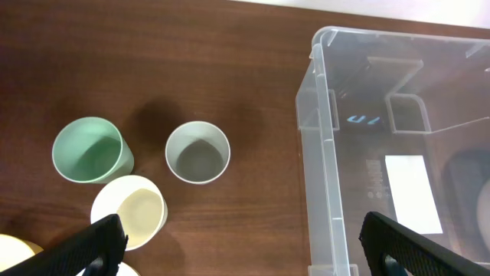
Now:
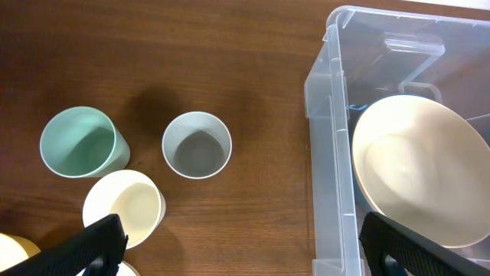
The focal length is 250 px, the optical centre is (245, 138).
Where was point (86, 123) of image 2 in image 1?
[94, 132]
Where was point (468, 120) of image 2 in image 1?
[452, 128]
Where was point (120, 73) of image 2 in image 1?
[125, 87]
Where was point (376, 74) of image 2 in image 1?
[365, 87]
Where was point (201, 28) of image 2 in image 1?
[201, 45]
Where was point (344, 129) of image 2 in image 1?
[331, 139]
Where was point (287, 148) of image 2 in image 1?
[282, 156]
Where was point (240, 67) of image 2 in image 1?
[238, 81]
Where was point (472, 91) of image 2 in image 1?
[454, 102]
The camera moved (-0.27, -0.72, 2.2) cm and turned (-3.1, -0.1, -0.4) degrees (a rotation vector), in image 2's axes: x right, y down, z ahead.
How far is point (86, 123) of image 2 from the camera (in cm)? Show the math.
In image 1: (94, 132)
Lens distortion: small
Without the rotation = (94, 132) rotated by (3.1, 0.1, 0.4) degrees = (94, 117)
Shift in x = 94 − 86 = 8 px, too small to triangulate
Depth by eye ≈ 30.2 cm
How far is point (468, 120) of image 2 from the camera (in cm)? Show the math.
In image 1: (452, 128)
Lens distortion: small
Without the rotation = (452, 128) rotated by (3.1, 0.1, 0.4) degrees = (454, 116)
Shift in x = 454 − 468 = -14 px
Pixels from centre = 454 − 245 = 209 px
Depth = (focal length × move right − pixels from centre × move ahead) ÷ shift = (250 × (-0.27) − 209 × 2.2) ÷ (-14) = (-67.5 − 459.8) ÷ (-14) = -527.3 ÷ (-14) = 37.7 cm
